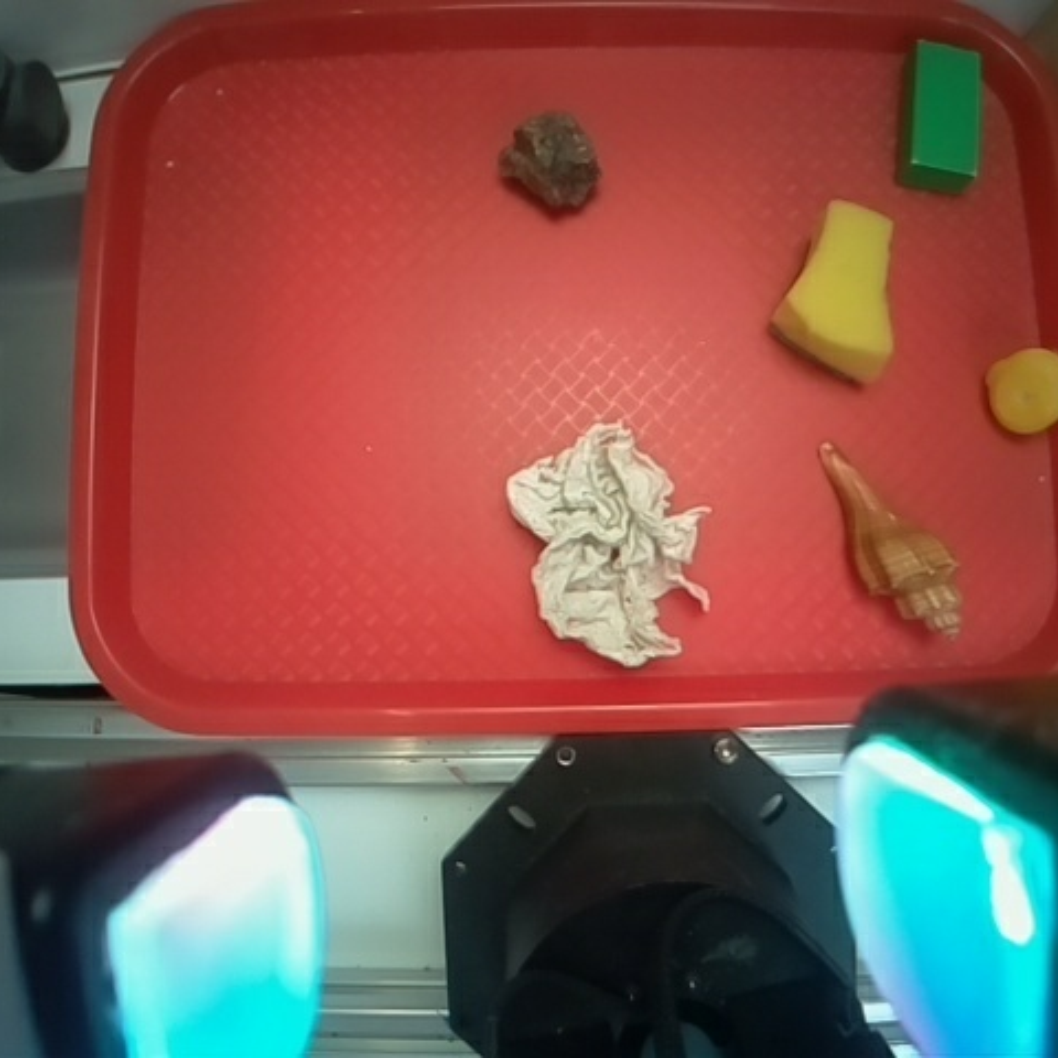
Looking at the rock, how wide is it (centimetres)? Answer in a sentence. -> Measured across, the rock comes to 4.1 cm.
